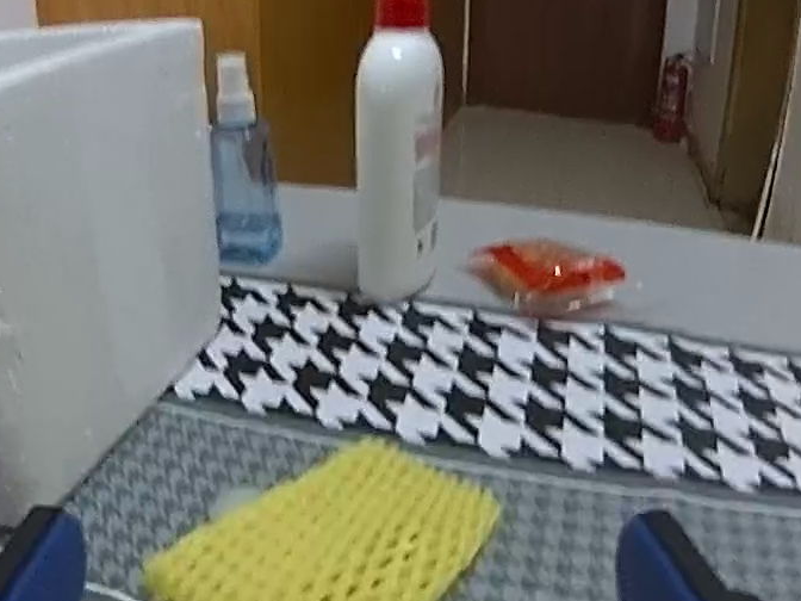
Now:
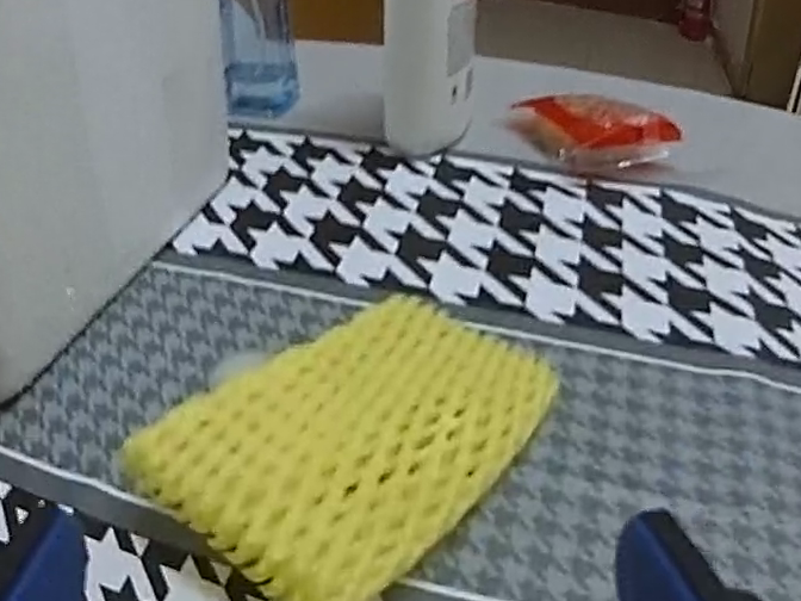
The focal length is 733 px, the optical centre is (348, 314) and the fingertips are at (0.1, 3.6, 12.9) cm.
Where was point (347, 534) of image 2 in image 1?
out of view
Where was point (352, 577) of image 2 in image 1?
out of view
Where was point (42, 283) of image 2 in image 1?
[66, 426]
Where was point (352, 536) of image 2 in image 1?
out of view
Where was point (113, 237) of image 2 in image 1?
[125, 387]
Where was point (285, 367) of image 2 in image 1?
[273, 502]
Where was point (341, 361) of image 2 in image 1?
[319, 496]
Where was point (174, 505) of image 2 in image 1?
out of view
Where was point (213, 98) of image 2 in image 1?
[207, 259]
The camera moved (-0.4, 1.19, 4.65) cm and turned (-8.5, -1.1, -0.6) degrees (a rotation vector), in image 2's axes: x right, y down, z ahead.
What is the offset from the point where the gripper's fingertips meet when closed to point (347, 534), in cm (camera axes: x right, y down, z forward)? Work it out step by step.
Match in image 1: out of view, so can't triangulate
Depth by eye: about 15.5 cm
Right of the camera = (x - centre x) * depth / focal length = (347 - 348) * 15.5 / 733 = 0.0 cm
Down from the camera = (y - centre y) * depth / focal length = (534 - 314) * 15.5 / 733 = 4.7 cm
From the fingertips = (right, down, depth) - fingertips = (0.0, 4.7, 15.5) - (0.1, 3.6, 12.9) = (-0.1, 1.1, 2.6) cm
Would the fingertips close on that exact spot? no
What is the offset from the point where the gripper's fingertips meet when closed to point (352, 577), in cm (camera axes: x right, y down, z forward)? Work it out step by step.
Match in image 1: out of view, so can't triangulate
Depth by eye: about 14.8 cm
Right of the camera: about 0.1 cm
Down from the camera: about 5.6 cm
From the fingertips = (right, down, depth) - fingertips = (0.1, 5.6, 14.8) - (0.1, 3.6, 12.9) = (0.0, 2.0, 1.9) cm
Would the fingertips close on that exact spot? no
